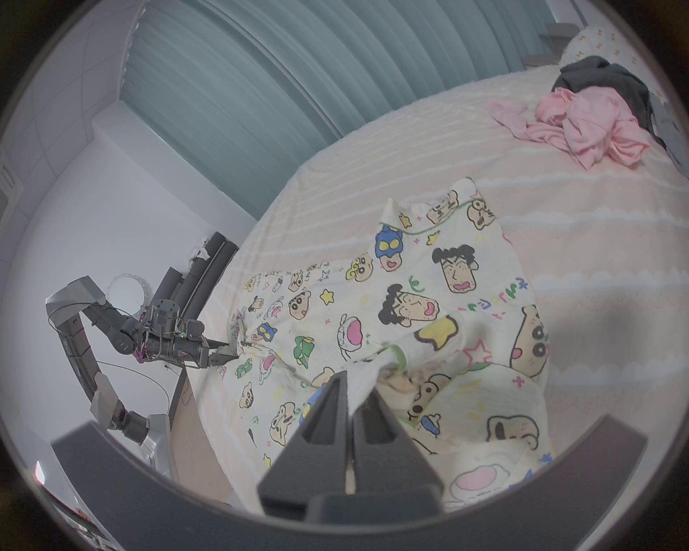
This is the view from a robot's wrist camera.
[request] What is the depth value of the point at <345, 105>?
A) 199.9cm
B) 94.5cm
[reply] B) 94.5cm
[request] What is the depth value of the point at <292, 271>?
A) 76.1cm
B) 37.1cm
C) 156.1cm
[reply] B) 37.1cm
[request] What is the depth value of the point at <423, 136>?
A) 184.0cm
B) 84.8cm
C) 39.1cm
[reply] C) 39.1cm
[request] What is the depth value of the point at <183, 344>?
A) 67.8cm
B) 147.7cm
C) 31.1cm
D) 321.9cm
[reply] C) 31.1cm
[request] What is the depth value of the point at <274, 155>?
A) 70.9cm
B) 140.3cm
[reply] B) 140.3cm
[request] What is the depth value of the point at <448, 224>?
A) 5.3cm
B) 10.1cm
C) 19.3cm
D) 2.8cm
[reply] C) 19.3cm
